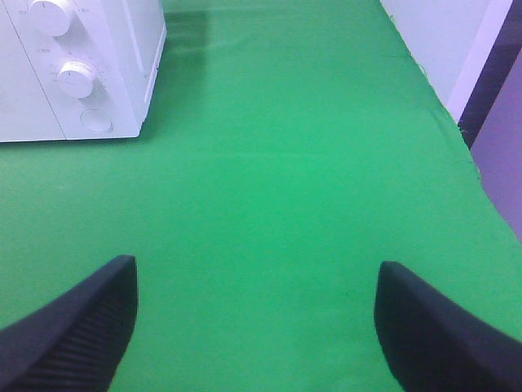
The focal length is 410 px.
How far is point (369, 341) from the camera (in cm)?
35.1
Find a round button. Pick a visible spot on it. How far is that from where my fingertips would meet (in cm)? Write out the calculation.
Where the fingertips would meet: pixel (262, 286), depth ≈ 12.0 cm
Round button: pixel (51, 15), depth ≈ 39.2 cm
Ahead = object depth - fingertip depth = 39.2 - 12.0 = 27.2 cm
Right of the fingertips ≈ -20.0 cm
Down from the fingertips ≈ -18.8 cm
Distance = √(ahead² + right² + down²) = √(27.2² + (-20.0)² + (-18.8)²) = 38.6 cm
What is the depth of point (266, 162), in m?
0.503
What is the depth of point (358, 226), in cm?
43.4
